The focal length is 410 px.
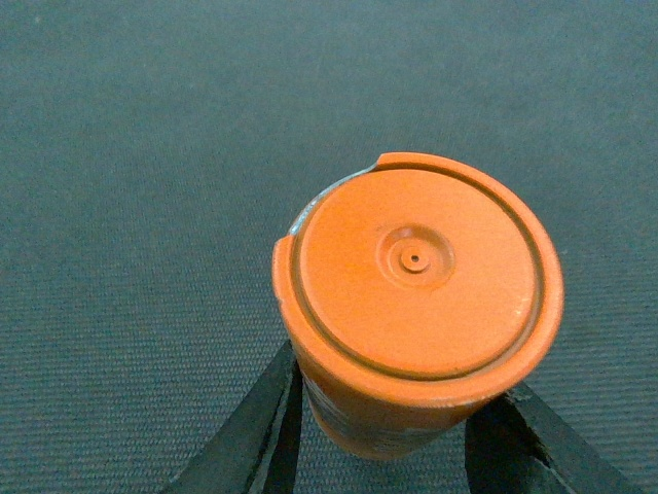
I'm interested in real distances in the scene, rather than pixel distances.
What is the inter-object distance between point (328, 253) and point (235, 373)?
4.47 inches

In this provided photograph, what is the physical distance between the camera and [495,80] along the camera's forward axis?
277 mm

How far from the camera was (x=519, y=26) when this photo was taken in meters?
0.323

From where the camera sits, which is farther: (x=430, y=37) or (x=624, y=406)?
(x=430, y=37)

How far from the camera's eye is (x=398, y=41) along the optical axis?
1.033 ft

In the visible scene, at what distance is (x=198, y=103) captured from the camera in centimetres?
27.3

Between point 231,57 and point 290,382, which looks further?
point 231,57

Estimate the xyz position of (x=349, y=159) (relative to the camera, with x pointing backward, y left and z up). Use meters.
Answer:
(-0.233, -0.007, 0.055)

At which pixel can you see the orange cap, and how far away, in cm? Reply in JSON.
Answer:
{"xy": [416, 273], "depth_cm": 6.4}

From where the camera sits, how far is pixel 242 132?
0.826 ft

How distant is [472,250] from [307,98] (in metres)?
0.234

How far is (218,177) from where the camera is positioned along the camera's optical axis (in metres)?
0.228

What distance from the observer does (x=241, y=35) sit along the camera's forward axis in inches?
13.02

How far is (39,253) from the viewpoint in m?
0.201

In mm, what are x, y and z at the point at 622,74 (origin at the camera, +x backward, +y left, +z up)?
(-276, -192, 122)

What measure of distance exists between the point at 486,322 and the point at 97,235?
205 mm

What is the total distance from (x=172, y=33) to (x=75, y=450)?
320 millimetres

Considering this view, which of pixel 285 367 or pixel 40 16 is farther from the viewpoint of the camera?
pixel 40 16
